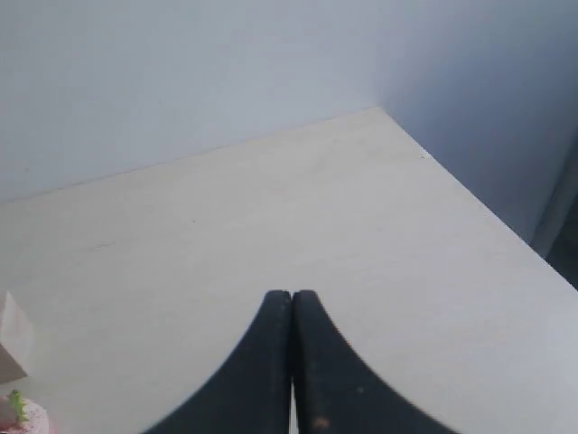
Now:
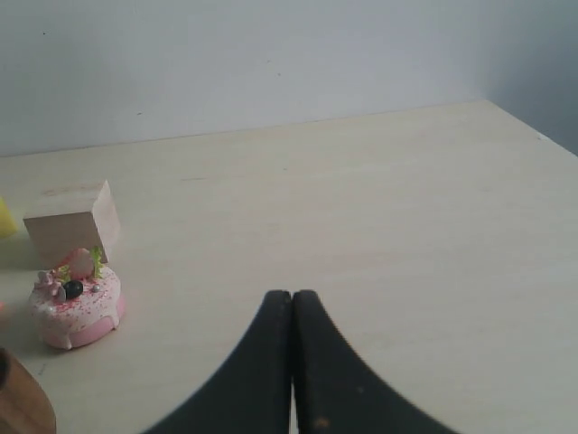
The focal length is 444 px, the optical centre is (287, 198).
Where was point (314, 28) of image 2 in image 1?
[203, 65]
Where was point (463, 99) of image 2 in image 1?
[357, 109]
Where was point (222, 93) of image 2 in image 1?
[116, 137]
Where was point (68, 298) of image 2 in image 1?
out of view
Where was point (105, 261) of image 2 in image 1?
[24, 376]
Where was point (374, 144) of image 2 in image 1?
[278, 177]
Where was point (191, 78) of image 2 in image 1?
[77, 127]
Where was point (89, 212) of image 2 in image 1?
[0, 344]
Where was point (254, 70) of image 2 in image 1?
[146, 112]
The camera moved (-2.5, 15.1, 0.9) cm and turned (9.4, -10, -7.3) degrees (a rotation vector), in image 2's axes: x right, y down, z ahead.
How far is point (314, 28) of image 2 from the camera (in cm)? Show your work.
Same point in image 1: (203, 65)
Lens distortion: small
Without the rotation = (203, 65) rotated by (-9.4, 10, 7.3) degrees = (295, 138)
Parallax in y = 138 − 28 = 110 px
Pixels from centre = 138 − 198 = -60 px
Depth = (focal length × move down − pixels from centre × move ahead) ÷ parallax = (444 × 15.1 − (-60) × 0.9) ÷ 110 = (6704.4 − (-54)) ÷ 110 = 6758.4 ÷ 110 = 61.4 cm
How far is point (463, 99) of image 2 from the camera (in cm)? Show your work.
Same point in image 1: (357, 109)
Lens distortion: small
Without the rotation = (357, 109) rotated by (-9.4, 10, 7.3) degrees = (444, 196)
Parallax in y = 196 − 99 = 97 px
Pixels from centre = 196 − 198 = -2 px
Depth = (focal length × move down − pixels from centre × move ahead) ÷ parallax = (444 × 15.1 − (-2) × 0.9) ÷ 97 = (6704.4 − (-1.8)) ÷ 97 = 6706.2 ÷ 97 = 69.1 cm
